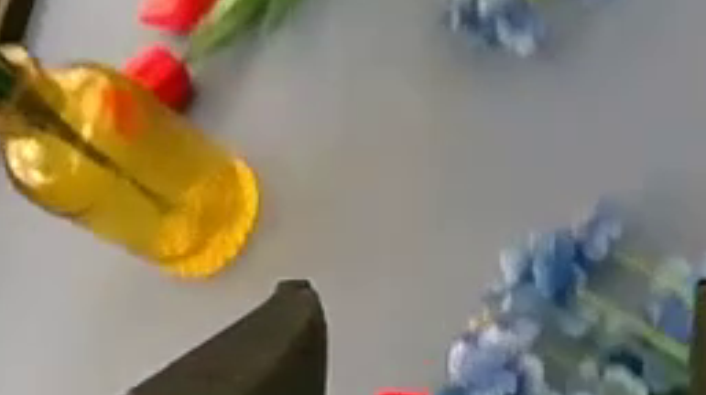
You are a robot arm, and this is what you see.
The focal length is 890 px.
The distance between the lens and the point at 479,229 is 0.355m.
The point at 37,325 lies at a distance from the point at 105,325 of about 0.046m.
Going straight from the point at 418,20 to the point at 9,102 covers 0.184m.
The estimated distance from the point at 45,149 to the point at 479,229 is 0.170m.
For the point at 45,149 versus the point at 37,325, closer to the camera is the point at 45,149.
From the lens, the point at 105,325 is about 0.437m away.
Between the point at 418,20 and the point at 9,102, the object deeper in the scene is the point at 418,20.
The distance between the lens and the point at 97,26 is 0.543m.
